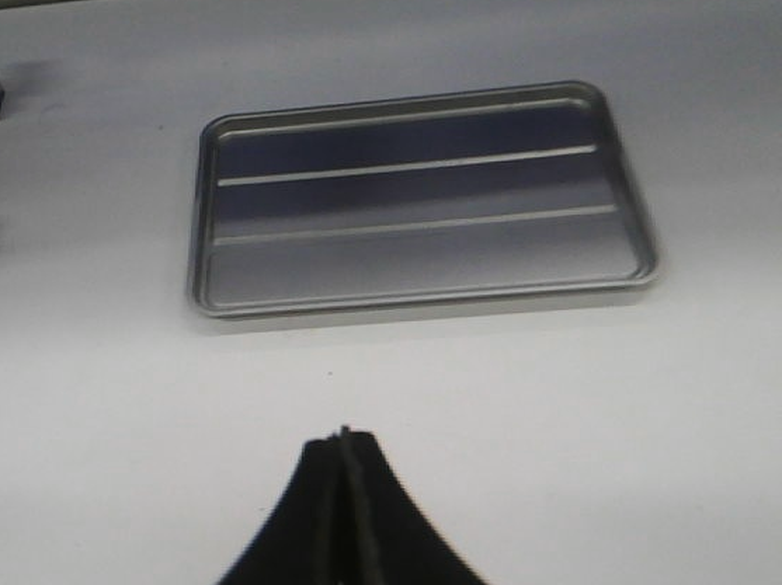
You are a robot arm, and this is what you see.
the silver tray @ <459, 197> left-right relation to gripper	right
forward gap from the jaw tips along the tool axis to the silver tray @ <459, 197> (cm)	28
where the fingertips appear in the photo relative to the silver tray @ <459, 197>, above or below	below
